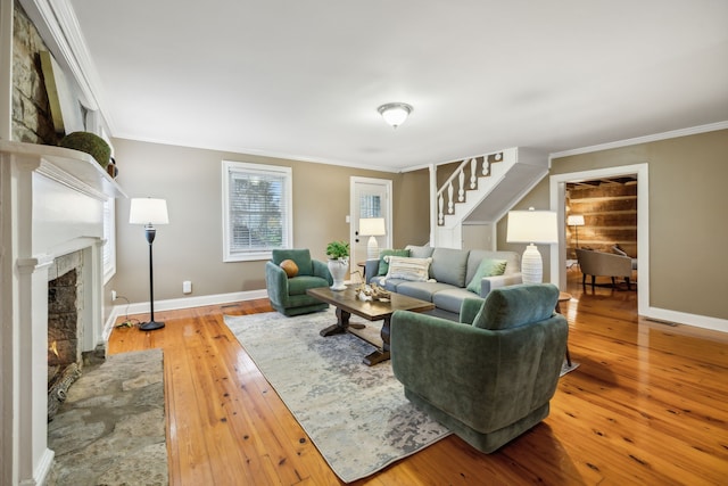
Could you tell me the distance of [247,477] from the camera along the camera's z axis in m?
1.54

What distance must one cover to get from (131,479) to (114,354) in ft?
6.14

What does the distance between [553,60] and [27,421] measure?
3.57 m

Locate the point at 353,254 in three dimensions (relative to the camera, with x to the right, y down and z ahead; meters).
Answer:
(-0.20, 0.21, 6.16)

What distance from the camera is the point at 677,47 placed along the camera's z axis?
85.1 inches

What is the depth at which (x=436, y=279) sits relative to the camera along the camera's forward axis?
13.9ft

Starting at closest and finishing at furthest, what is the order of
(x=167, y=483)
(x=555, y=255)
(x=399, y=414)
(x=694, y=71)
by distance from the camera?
(x=167, y=483) < (x=399, y=414) < (x=694, y=71) < (x=555, y=255)

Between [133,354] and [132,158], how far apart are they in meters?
2.61

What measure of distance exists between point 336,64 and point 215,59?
0.87m

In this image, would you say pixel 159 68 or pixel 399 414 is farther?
pixel 159 68

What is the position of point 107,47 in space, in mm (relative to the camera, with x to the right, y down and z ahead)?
(-1732, -1321, 2207)

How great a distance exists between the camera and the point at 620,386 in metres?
2.41

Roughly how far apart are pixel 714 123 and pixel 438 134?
121 inches

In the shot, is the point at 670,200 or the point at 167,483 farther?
the point at 670,200

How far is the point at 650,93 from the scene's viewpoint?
2.90 metres

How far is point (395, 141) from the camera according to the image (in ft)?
15.2

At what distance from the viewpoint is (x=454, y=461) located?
163 centimetres

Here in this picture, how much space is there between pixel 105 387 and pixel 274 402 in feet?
4.17

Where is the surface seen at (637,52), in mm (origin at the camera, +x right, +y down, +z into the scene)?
(1870, -1299, 2234)

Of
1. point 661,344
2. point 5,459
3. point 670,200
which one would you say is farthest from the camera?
point 670,200

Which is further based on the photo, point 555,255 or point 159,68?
point 555,255

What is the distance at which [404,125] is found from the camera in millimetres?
3891

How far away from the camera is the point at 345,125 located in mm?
3848
